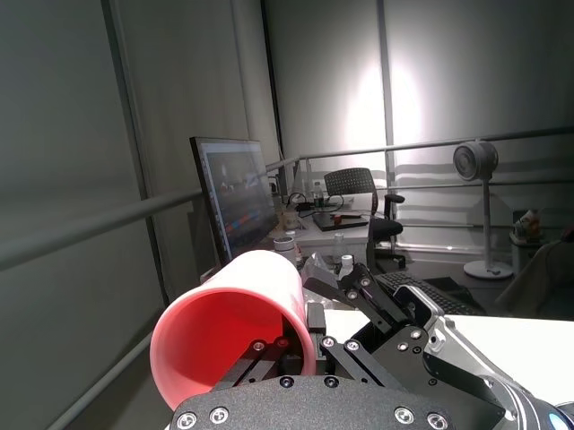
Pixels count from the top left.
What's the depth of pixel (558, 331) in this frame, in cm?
55.8 centimeters

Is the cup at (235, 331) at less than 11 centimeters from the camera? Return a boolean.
false

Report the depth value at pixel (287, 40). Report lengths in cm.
304.1 centimeters

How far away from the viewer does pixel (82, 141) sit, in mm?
1003 millimeters

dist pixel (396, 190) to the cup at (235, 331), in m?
2.991 meters

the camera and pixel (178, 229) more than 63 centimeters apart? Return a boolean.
true

